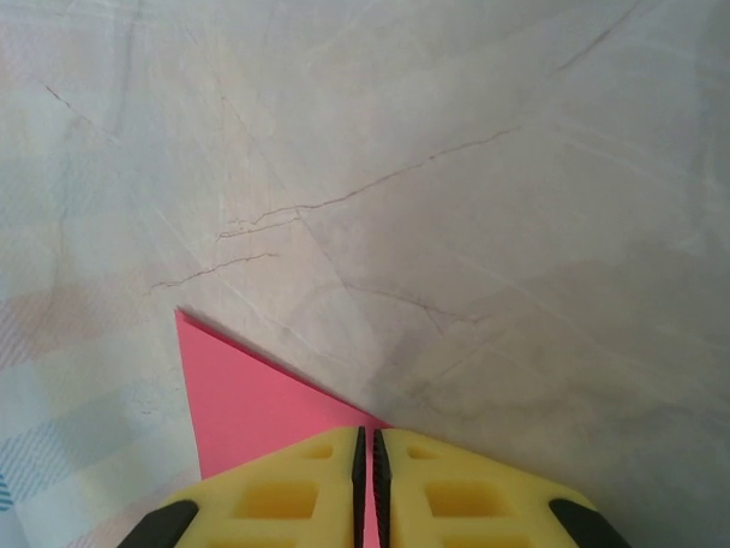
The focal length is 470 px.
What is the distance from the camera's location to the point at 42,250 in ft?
0.675

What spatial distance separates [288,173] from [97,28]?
7.6cm

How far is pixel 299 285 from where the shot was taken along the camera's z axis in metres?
0.096

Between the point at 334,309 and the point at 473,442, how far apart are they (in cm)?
3.5

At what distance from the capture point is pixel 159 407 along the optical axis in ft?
0.544

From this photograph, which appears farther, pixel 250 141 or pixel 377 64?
pixel 250 141

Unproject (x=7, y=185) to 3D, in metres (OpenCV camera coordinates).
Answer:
(-0.163, -0.040, 0.212)

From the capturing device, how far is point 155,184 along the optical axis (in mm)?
123

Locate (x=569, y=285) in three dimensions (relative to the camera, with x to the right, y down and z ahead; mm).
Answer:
(26, 1, 61)

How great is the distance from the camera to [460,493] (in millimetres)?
71

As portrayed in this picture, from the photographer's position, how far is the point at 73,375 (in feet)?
0.750

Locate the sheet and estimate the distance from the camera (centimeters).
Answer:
(244, 397), 12.5 centimeters

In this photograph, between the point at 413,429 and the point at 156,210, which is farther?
the point at 156,210

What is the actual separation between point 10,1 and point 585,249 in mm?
188

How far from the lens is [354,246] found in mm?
83

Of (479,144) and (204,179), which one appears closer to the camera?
(479,144)

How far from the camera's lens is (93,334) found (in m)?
0.191

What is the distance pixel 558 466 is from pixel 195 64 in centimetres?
10.1
